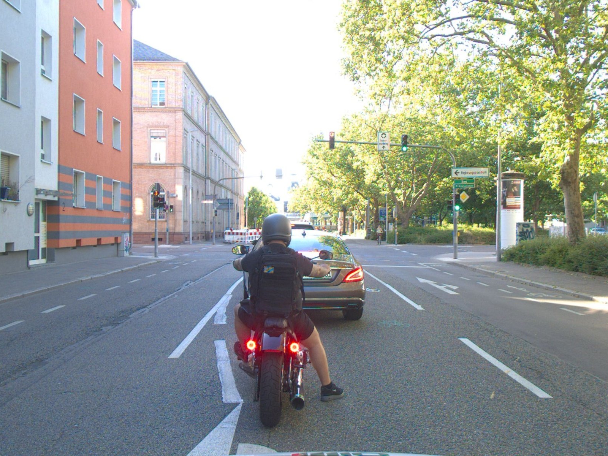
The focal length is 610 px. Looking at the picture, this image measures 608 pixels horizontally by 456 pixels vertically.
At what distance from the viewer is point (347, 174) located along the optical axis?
7052 centimetres

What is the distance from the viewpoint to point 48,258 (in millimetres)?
21924

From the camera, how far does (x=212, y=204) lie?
6332 cm

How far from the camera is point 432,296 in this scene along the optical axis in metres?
13.8

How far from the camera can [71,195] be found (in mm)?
21602

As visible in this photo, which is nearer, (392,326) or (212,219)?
(392,326)

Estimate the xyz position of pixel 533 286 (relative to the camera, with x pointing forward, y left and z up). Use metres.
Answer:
(17.16, -6.43, -1.56)

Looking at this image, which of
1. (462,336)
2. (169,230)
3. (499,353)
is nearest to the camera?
(499,353)

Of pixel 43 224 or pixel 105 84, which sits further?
pixel 105 84

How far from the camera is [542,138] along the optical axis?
2061 centimetres

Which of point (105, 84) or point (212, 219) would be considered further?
point (212, 219)

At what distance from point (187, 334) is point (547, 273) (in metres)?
14.7

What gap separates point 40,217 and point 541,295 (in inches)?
641

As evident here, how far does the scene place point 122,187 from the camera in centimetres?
2963

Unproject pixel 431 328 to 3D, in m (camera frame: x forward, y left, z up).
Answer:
(9.36, -1.94, -1.45)

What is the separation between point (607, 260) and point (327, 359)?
14466mm

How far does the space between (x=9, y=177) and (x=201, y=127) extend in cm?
4041

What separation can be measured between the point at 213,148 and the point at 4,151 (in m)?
46.8

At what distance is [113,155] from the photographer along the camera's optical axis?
2829 cm

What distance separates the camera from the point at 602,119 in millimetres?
23372

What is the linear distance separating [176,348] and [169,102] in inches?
1683

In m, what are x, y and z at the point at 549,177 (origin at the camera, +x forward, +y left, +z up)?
(26.30, -10.55, 2.07)

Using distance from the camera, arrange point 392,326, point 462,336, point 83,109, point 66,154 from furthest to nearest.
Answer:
point 83,109
point 66,154
point 392,326
point 462,336
